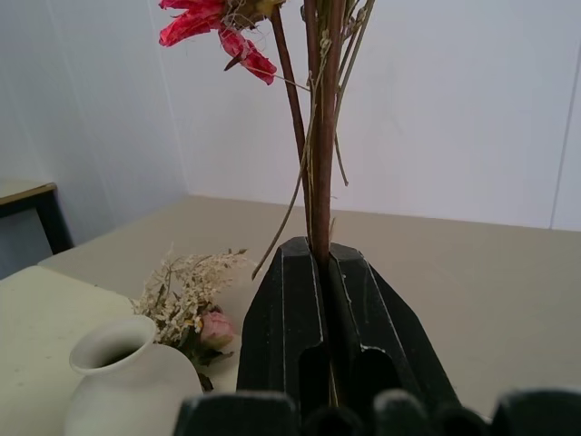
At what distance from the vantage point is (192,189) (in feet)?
2.95

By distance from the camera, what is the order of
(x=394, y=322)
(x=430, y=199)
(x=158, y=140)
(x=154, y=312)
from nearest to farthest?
(x=394, y=322) → (x=154, y=312) → (x=430, y=199) → (x=158, y=140)

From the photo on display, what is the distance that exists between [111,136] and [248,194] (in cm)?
45.2

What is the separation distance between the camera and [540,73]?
48.2 cm

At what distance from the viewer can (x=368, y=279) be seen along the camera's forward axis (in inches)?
2.88

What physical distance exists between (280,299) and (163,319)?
289mm

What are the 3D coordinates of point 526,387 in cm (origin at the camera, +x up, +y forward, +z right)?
(-15.0, 31.2, 21.1)

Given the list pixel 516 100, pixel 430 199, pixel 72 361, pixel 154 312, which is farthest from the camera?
pixel 430 199

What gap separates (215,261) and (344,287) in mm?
337

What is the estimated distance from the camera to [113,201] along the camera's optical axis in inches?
42.10

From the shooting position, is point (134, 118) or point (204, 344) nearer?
point (204, 344)

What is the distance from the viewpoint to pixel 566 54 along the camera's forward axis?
1.516 ft

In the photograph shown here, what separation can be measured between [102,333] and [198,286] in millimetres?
139

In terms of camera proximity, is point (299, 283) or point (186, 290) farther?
point (186, 290)

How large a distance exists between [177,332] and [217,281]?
7.5cm

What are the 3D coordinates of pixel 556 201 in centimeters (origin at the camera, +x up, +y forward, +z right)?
(2.5, 52.6, 40.1)

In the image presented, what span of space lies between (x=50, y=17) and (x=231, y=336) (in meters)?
1.02

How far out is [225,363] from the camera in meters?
0.35

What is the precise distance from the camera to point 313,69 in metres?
0.08

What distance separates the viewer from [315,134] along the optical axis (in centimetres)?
7.6

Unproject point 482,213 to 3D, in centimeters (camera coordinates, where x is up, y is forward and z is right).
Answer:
(0.6, 58.1, 32.0)

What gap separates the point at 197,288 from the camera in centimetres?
35.6

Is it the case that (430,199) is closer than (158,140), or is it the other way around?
(430,199)
